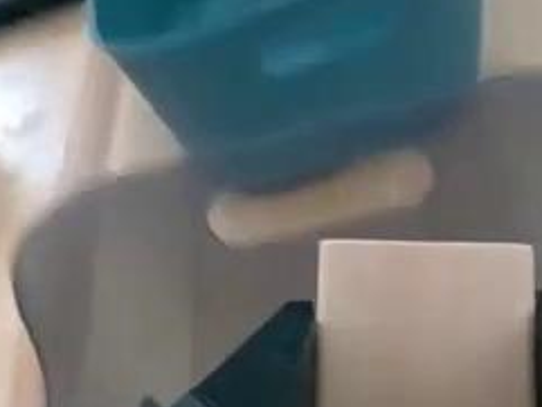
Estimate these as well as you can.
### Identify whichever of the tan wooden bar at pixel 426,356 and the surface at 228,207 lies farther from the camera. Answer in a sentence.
Of the two, the tan wooden bar at pixel 426,356 and the surface at 228,207, the farther is the surface at 228,207.

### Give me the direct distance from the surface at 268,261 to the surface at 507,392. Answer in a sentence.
A string stretched from the surface at 268,261 to the surface at 507,392 would measure 16.6 cm.

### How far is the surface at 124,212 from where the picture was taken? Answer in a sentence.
The range from the camera to the surface at 124,212 is 30.2 cm.

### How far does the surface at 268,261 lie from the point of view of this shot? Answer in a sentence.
From where the picture was taken, the surface at 268,261 is about 25.2 cm away.

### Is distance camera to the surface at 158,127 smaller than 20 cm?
No

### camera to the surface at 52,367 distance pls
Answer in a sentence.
The range from the camera to the surface at 52,367 is 25.3 cm.

